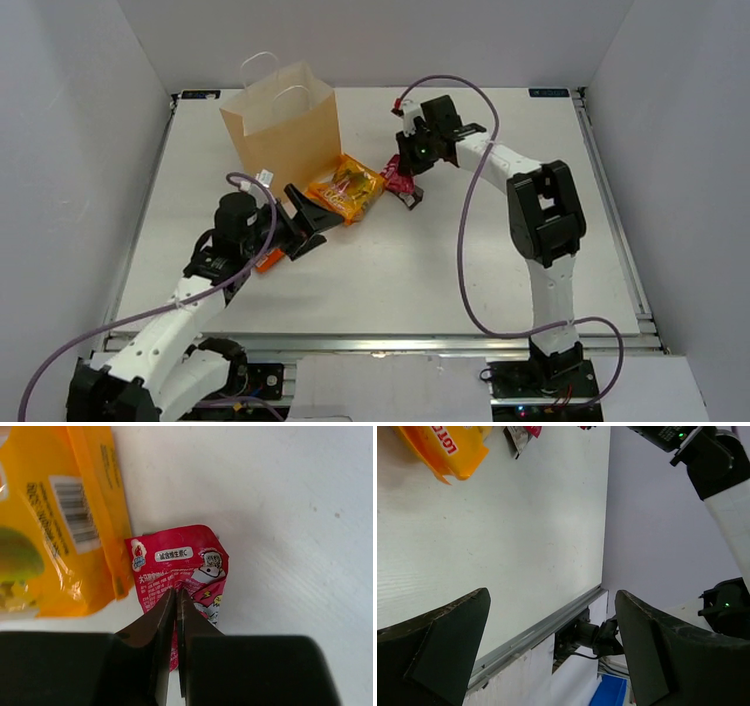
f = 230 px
the red-pink packet at (186, 557) camera range - 15 centimeters
camera-to-surface at (115, 603) distance - 21 centimeters
the surface at (184, 493) depth value - 18 centimeters
